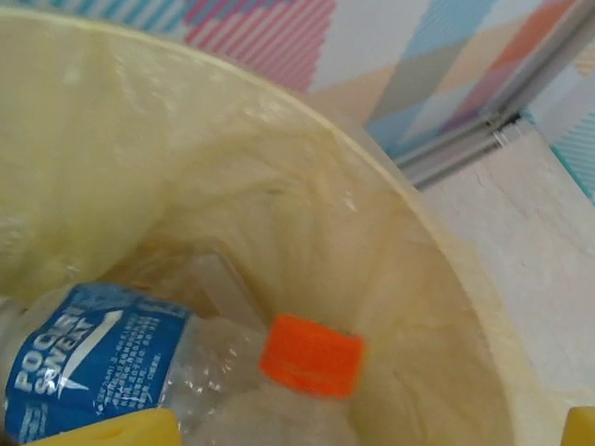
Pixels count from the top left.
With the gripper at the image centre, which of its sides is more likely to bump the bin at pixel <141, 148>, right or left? left
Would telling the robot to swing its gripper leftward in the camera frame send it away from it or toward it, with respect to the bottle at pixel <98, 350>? toward it
